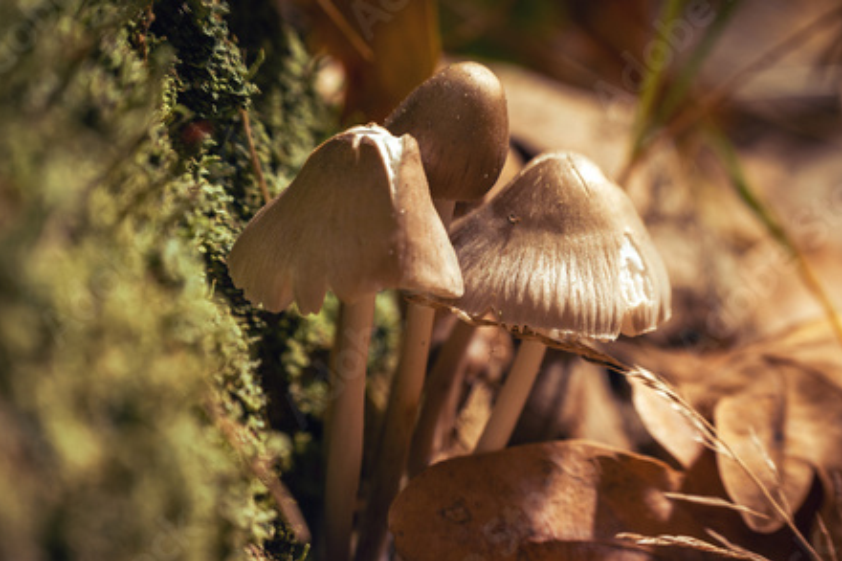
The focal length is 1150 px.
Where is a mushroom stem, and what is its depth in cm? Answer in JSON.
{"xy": [441, 395], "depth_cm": 16.6}
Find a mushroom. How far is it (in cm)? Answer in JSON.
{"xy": [557, 269], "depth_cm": 14.0}
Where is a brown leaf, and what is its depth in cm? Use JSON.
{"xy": [766, 447], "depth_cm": 17.1}
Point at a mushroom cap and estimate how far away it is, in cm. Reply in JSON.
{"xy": [347, 228], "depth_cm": 13.0}
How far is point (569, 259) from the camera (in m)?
0.141
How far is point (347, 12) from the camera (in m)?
0.182
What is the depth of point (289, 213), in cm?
13.4
